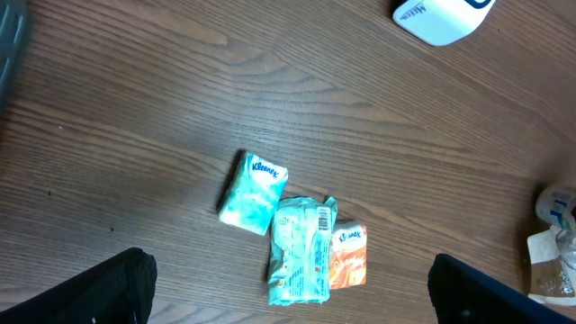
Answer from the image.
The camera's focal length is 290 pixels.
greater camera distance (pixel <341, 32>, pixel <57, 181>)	pixel <341, 32>
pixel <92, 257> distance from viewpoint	279 mm
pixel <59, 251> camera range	270 mm
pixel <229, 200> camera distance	290 mm
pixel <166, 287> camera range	306 mm
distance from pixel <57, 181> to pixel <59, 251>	66 mm
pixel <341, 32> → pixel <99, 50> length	251 mm
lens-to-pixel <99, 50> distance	263 mm
